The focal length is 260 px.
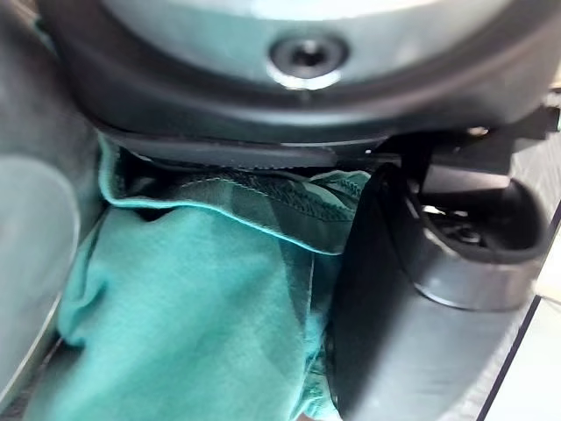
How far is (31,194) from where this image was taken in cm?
6.5

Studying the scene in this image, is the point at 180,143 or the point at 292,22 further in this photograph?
the point at 180,143

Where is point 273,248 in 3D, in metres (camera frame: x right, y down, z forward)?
(-0.006, 0.008, 0.081)

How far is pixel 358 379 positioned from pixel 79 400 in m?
0.076

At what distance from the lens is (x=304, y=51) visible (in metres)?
0.043

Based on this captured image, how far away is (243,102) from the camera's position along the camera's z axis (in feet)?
0.160

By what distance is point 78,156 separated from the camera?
7.3 cm

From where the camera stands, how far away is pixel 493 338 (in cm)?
5.0

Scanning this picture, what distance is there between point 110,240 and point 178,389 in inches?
1.82

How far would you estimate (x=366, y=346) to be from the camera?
0.059 meters

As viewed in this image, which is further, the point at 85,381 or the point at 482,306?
the point at 85,381

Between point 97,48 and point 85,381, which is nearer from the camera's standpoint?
point 97,48

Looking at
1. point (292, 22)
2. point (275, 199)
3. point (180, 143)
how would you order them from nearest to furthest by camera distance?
point (292, 22), point (180, 143), point (275, 199)

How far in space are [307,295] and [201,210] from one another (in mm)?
41

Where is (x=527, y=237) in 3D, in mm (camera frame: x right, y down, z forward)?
(42, 2, 46)

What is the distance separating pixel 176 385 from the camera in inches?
2.82

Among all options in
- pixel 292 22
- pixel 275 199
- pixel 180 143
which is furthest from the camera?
pixel 275 199

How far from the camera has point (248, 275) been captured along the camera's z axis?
7.9cm

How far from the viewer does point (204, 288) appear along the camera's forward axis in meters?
0.075

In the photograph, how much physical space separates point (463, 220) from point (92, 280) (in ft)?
0.311

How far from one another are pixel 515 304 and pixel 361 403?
1.56 inches

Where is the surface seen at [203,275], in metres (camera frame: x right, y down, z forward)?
(-0.026, 0.015, 0.075)

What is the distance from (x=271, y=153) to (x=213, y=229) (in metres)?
0.030
